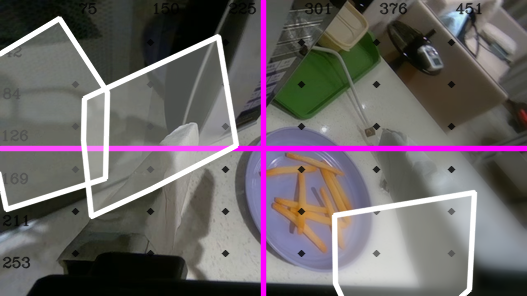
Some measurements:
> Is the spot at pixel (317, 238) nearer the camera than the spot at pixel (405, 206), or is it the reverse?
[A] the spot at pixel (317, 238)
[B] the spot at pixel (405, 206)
[B]
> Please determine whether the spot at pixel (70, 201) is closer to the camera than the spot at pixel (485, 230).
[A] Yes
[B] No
[B]
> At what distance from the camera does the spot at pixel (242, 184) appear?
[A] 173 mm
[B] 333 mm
[B]
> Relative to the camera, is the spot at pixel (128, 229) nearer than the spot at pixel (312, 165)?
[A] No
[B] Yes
[B]
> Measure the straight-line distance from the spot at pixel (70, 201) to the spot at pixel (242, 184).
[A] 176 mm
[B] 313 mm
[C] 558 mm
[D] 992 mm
[A]
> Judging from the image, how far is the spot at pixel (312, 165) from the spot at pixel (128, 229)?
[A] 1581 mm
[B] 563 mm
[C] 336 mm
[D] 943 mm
[C]
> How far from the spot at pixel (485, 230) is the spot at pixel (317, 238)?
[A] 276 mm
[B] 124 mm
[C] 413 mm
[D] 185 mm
[A]
